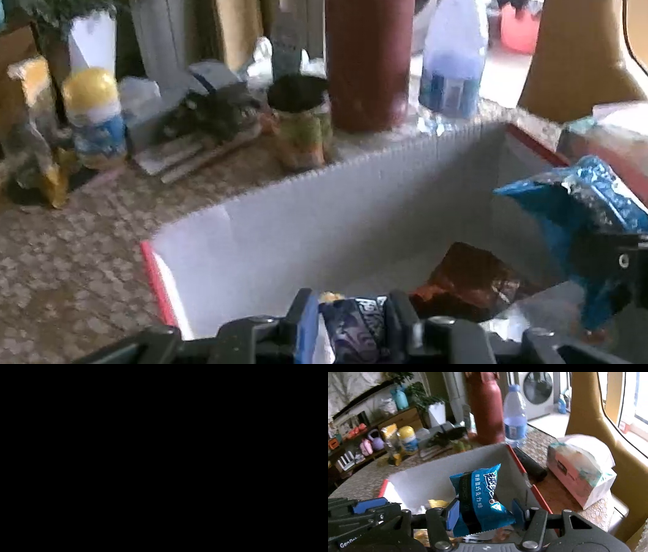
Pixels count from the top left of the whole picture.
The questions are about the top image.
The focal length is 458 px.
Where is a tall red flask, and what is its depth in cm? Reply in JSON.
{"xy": [370, 22], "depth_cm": 45.0}
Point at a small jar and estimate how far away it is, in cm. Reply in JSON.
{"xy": [300, 126], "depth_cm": 42.9}
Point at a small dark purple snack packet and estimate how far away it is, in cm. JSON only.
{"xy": [359, 331], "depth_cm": 13.4}
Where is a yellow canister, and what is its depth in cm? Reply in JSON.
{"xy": [92, 117], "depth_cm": 41.6}
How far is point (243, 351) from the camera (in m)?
0.086
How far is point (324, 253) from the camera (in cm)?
31.5
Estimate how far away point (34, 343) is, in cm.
28.3
